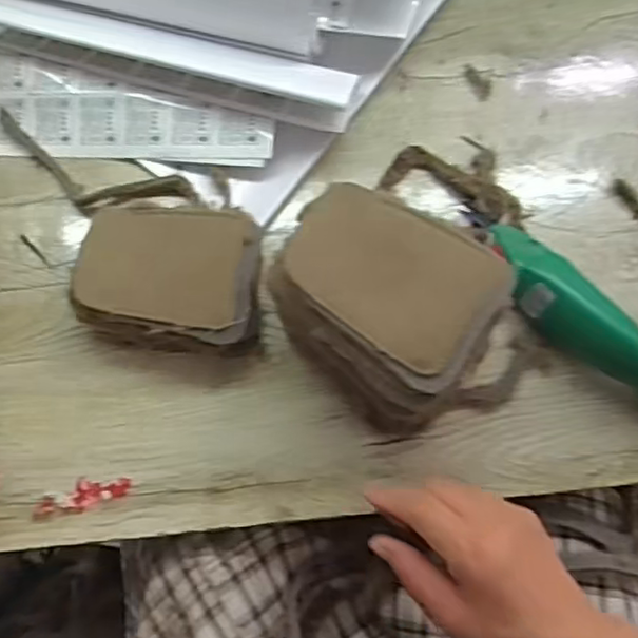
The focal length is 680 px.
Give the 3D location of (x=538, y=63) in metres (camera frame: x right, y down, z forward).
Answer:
(0.192, -0.226, 0.605)

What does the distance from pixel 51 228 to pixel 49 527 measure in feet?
0.753

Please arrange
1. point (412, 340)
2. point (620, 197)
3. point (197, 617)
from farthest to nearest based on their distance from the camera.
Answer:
point (620, 197) → point (197, 617) → point (412, 340)

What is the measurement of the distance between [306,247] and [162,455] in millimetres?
184

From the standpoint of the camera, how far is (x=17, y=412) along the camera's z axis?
18.97 inches

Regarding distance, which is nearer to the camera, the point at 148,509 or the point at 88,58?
the point at 148,509

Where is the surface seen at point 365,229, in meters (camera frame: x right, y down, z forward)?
(0.028, -0.056, 0.418)

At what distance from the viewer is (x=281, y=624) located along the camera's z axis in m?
0.478

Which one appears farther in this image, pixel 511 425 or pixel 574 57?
pixel 574 57

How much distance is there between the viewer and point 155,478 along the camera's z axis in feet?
1.541

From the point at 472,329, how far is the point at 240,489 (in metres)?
0.193

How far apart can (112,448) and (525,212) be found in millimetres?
370

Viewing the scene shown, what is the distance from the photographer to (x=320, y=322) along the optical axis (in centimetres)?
41.3

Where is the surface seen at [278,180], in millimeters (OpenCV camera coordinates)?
(-33, -112, 543)

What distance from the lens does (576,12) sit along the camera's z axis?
2.064 ft

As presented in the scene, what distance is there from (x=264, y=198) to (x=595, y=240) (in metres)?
0.264

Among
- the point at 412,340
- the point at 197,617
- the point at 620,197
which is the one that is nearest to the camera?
the point at 412,340

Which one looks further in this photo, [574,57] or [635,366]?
[574,57]

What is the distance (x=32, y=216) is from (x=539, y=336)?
0.404m

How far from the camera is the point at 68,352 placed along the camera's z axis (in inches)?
19.57

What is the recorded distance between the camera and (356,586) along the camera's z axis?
19.62 inches

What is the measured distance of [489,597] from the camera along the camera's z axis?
0.366 meters

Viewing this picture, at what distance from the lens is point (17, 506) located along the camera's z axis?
46.4 cm
